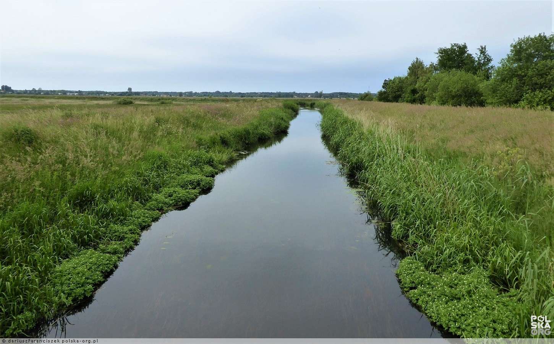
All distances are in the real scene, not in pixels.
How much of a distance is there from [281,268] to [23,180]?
230 inches

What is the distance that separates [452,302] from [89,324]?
203 inches

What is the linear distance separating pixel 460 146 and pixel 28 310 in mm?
9722

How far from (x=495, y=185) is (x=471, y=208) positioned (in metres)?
0.93

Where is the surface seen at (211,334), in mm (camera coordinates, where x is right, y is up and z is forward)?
(-894, -2232, 3971)

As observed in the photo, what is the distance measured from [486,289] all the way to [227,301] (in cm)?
369

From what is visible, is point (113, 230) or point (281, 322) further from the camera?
point (113, 230)

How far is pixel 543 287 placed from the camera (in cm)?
347

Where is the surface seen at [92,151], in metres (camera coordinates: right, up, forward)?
(-5.45, 0.60, 8.55)

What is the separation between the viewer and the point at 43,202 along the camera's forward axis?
589 centimetres

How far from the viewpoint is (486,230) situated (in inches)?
193

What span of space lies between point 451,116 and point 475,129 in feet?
12.5

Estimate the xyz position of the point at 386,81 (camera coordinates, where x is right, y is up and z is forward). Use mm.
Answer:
(23903, 19801, 63375)

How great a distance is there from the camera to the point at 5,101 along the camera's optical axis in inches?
1556

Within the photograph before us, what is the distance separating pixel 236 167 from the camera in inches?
538

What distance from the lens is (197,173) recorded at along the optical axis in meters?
11.1

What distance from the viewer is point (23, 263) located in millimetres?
4613

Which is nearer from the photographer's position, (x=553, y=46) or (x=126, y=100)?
(x=553, y=46)

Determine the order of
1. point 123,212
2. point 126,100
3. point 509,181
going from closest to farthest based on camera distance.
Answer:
point 509,181 → point 123,212 → point 126,100

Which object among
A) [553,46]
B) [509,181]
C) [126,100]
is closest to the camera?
[509,181]

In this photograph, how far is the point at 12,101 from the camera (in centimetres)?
4000

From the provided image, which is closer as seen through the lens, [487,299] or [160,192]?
[487,299]

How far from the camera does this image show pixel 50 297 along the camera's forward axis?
14.0 ft
